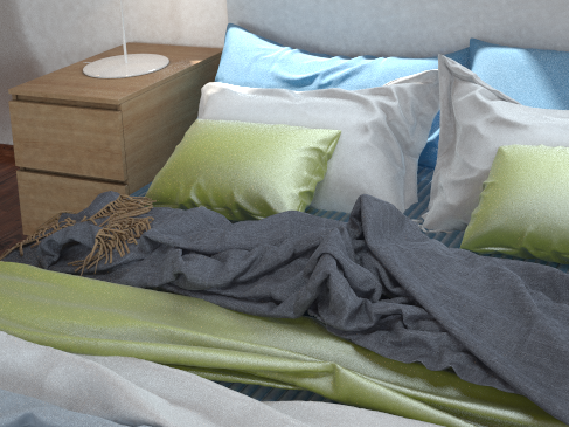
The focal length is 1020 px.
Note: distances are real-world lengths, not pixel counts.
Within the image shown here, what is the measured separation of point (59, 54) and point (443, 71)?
1805 mm

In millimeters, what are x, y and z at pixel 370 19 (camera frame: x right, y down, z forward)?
(273, -607, 3229)

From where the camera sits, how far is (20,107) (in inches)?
129

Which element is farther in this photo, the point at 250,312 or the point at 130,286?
the point at 130,286

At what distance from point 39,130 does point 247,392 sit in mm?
1537

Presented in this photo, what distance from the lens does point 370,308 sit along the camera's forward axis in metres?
1.97

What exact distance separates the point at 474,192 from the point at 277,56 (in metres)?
0.94

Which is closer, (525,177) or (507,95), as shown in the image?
(525,177)

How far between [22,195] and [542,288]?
1926 mm

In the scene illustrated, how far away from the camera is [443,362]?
1.85 metres

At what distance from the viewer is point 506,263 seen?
211 cm

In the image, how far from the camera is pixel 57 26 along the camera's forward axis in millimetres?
3929

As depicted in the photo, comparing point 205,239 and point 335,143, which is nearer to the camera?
point 205,239

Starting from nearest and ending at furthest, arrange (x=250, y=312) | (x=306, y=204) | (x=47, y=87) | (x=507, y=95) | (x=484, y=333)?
(x=484, y=333), (x=250, y=312), (x=306, y=204), (x=507, y=95), (x=47, y=87)

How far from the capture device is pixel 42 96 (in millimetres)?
3217

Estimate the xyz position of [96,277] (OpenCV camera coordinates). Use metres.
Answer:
(-0.42, 0.13, 2.42)

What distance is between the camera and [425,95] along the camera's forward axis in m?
2.83

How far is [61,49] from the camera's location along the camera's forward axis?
3.96 m

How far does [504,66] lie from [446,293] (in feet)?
3.60

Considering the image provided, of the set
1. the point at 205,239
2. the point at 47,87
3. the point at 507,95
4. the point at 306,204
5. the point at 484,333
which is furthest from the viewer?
the point at 47,87

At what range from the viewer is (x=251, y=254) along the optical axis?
2.22 m

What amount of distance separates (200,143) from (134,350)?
872 millimetres

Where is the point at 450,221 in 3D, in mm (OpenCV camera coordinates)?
(406, 20, 2558)
